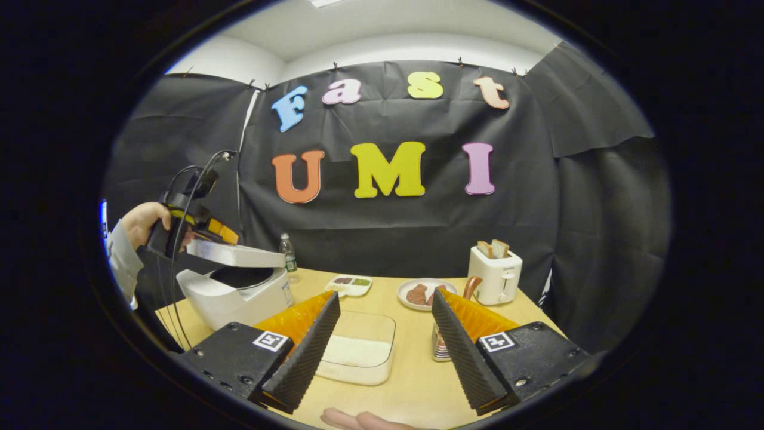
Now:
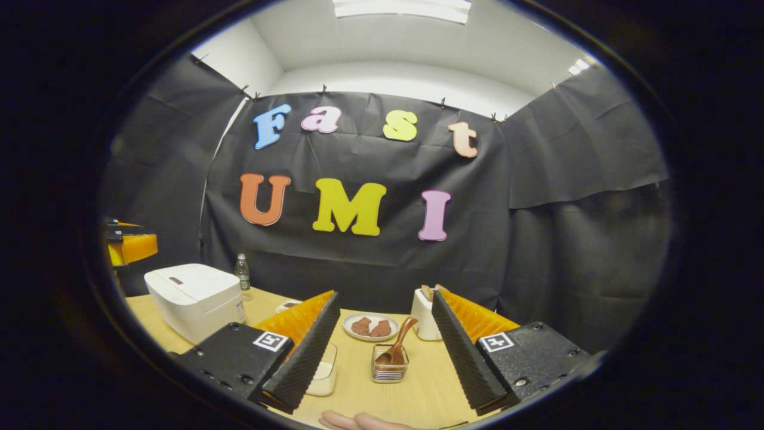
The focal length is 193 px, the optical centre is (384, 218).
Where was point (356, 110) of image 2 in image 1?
[374, 78]
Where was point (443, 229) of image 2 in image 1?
[490, 181]
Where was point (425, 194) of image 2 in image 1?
[466, 147]
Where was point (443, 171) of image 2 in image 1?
[479, 123]
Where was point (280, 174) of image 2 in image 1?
[312, 149]
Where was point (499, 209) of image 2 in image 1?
[544, 158]
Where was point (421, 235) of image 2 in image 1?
[468, 190]
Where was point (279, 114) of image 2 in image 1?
[297, 96]
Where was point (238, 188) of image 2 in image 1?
[271, 172]
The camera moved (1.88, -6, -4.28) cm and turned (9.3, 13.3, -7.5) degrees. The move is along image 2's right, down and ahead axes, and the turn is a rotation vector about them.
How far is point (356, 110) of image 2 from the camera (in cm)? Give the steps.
In image 1: (374, 78)
Lens distortion: too large to triangulate
Depth by eye ≈ 102.4 cm
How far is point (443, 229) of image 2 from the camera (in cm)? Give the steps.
In image 1: (490, 181)
Lens distortion: too large to triangulate
Depth by eye ≈ 101.4 cm
